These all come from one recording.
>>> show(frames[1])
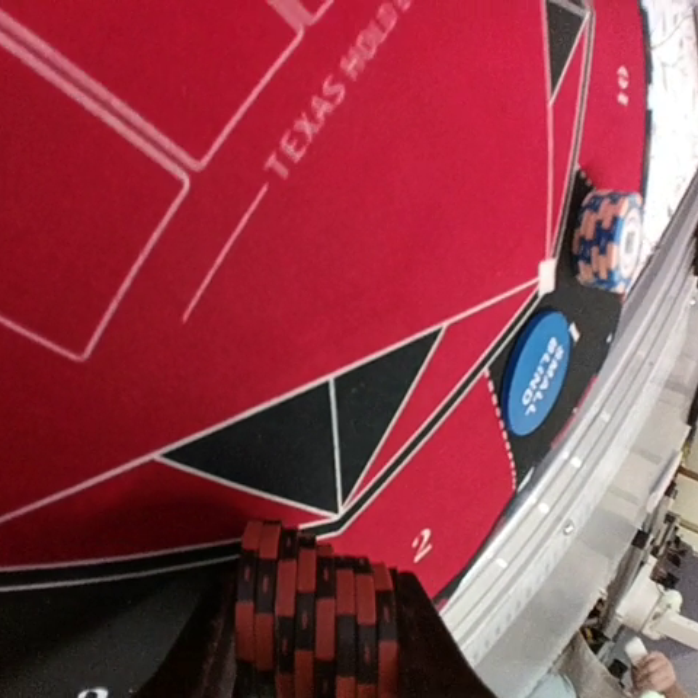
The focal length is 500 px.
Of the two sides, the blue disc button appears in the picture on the right.
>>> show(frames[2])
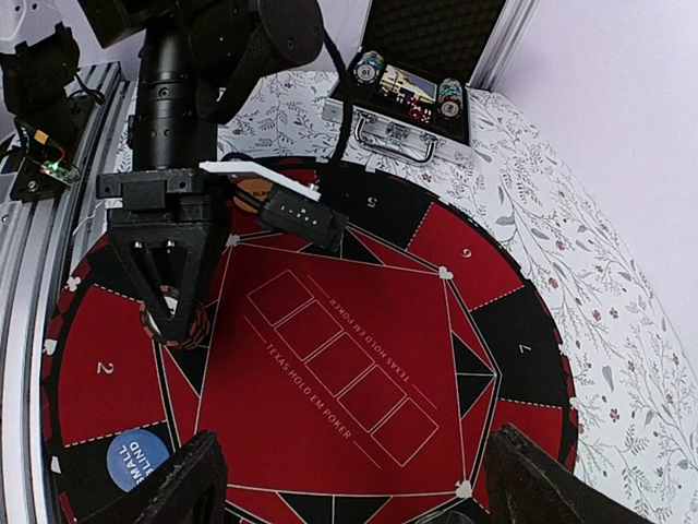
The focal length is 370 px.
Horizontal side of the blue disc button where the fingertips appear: right
